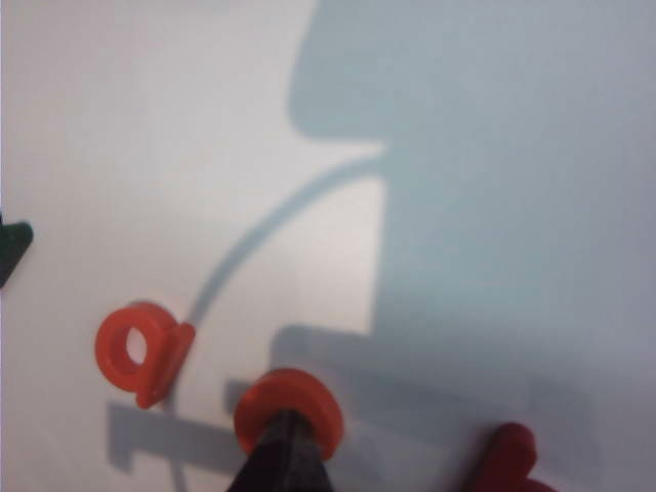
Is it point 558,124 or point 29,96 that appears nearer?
point 558,124

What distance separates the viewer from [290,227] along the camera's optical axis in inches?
3.82

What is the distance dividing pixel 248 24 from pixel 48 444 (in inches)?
4.79

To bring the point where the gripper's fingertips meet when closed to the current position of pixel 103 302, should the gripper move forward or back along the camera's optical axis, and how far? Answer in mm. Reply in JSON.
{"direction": "forward", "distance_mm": 19}

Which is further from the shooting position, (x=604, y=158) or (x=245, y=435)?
(x=245, y=435)

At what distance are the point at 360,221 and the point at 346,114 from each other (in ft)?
0.07

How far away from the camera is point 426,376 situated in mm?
93

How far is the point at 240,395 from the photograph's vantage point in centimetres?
10.7

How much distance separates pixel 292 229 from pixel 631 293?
0.06 m

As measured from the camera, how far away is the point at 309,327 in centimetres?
9.9

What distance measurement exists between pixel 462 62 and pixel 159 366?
3.58 inches

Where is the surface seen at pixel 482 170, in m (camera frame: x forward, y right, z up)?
(0.084, 0.027, 0.013)

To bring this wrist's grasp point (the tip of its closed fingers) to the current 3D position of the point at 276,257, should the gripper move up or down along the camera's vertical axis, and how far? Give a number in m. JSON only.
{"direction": "up", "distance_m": 0.034}

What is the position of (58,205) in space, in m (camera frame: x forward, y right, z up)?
(0.114, -0.067, 0.009)

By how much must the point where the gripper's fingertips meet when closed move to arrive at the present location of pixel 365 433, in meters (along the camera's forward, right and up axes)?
(0.004, 0.016, -0.003)

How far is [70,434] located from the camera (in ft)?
0.41

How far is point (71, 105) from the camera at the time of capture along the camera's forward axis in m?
0.11

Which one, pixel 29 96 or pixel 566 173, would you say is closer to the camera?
pixel 566 173

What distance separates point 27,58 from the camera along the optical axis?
0.11m

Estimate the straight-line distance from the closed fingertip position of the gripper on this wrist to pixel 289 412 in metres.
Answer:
0.005

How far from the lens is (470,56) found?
0.08 metres

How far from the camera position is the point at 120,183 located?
10.8 cm

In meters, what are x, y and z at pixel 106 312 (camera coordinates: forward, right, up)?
(0.115, -0.056, -0.017)

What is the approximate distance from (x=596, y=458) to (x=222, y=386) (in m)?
0.08

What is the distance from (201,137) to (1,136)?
0.186 ft
